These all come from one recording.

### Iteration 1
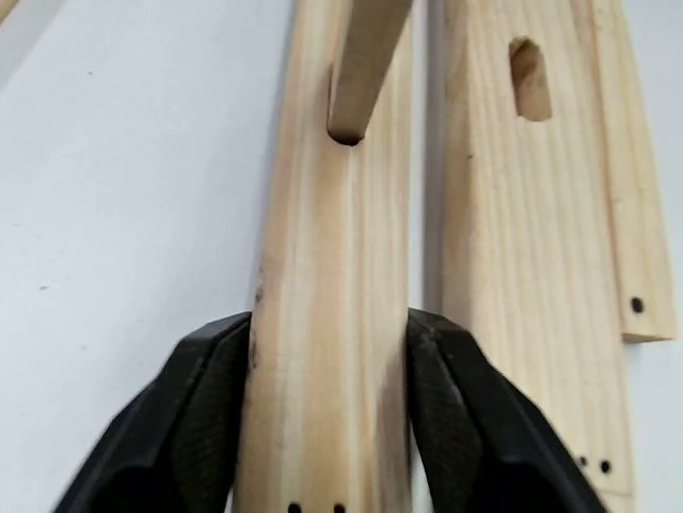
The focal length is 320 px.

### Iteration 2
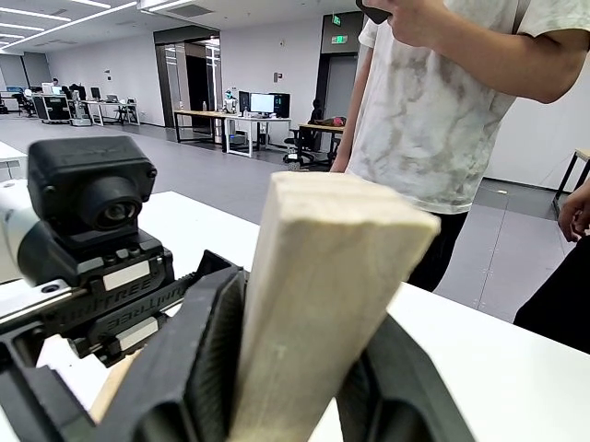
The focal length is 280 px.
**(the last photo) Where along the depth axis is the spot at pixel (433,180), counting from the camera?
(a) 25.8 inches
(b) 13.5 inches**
a

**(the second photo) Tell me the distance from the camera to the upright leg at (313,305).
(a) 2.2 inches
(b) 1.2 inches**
a

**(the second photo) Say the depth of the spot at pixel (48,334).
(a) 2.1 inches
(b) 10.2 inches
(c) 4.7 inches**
c

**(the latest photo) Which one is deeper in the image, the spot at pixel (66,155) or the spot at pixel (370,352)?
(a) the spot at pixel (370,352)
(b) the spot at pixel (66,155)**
b

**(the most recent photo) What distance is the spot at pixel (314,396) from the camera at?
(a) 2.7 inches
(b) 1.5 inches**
a

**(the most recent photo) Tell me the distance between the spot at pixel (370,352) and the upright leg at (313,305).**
0.7 inches.

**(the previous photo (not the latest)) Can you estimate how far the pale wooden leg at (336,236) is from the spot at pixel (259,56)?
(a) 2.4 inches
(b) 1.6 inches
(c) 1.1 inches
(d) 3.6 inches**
d

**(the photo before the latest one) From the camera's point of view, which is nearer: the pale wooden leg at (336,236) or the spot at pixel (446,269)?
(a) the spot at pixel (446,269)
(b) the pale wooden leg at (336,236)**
b

